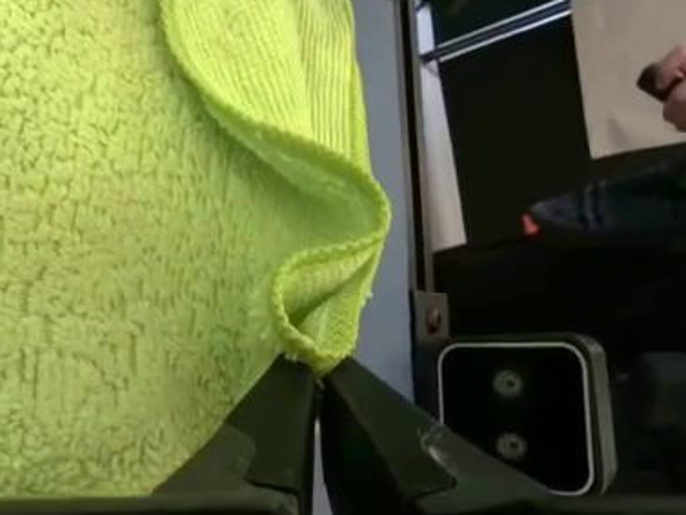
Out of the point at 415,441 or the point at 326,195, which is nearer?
the point at 415,441

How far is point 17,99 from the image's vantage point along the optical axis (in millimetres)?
108

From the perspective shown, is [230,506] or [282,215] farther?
[282,215]

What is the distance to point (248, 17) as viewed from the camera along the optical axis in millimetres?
144

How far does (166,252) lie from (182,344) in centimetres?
2.1

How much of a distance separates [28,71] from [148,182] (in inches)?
1.27

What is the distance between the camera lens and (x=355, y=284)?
0.13 meters

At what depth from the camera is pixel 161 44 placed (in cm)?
13.3

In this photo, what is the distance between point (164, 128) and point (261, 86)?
0.084 ft

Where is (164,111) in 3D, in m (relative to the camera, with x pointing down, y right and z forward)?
(-0.033, -0.041, 0.131)

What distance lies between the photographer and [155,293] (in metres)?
0.12

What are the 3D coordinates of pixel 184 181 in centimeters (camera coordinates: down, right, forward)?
(-1.7, -3.6, 13.1)

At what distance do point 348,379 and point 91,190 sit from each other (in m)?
0.07

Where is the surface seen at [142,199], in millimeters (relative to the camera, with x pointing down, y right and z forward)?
(-13, -44, 124)

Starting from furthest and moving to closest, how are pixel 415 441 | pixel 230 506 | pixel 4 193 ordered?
pixel 4 193 > pixel 415 441 > pixel 230 506

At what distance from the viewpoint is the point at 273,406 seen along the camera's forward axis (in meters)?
0.08

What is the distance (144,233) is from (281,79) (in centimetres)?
5.1

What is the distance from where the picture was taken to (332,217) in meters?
0.14

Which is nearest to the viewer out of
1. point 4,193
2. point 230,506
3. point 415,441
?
point 230,506

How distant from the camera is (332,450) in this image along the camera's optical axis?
8.9 centimetres

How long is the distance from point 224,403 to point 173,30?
0.282 feet

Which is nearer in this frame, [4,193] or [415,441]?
[415,441]

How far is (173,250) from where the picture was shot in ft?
0.42
